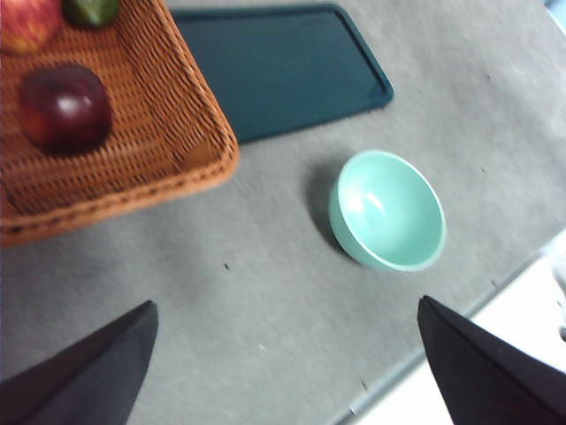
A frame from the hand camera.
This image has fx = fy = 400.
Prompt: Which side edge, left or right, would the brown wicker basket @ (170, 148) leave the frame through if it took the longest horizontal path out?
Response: right

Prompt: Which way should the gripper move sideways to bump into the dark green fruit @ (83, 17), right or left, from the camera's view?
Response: left

